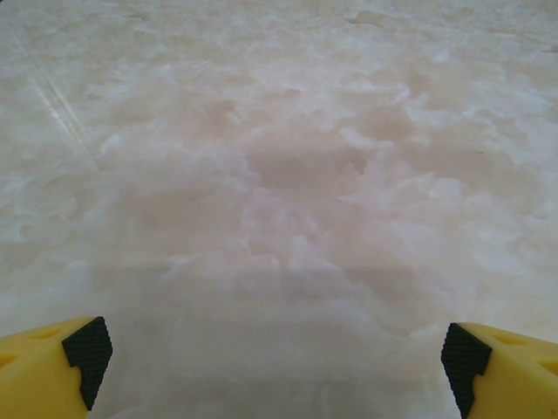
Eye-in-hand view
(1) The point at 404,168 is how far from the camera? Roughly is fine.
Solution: Depth: 202 millimetres.
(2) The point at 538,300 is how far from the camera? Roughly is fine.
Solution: Depth: 154 millimetres.
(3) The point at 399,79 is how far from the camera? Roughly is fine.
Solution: Depth: 255 millimetres.
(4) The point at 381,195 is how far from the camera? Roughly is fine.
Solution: Depth: 191 millimetres.
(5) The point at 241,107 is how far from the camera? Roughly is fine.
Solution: Depth: 239 millimetres.
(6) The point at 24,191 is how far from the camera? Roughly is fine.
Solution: Depth: 199 millimetres.
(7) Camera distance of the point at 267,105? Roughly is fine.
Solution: It's roughly 241 millimetres from the lens.
